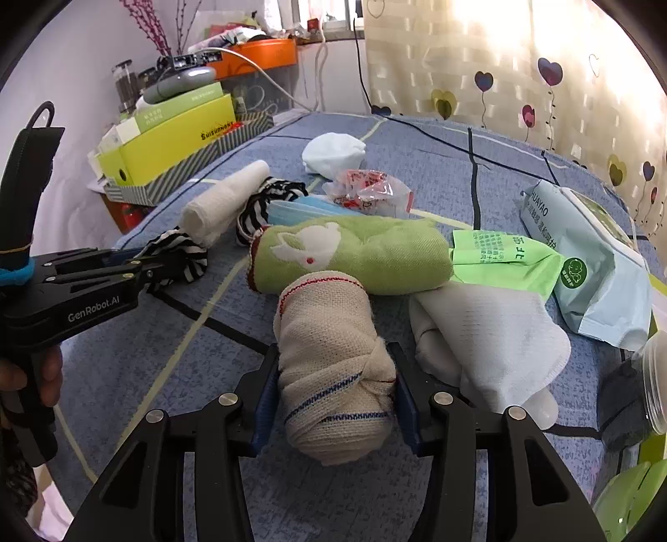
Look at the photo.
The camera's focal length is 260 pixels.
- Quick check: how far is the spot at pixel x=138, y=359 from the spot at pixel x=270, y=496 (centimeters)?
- 12.7 cm
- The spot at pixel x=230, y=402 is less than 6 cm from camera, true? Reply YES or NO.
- NO
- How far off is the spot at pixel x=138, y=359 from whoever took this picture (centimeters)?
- 13.6 cm
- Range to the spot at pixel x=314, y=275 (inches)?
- 4.4 in
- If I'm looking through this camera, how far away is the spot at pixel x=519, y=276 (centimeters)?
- 14.3 cm
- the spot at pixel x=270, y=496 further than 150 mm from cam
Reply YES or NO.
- NO
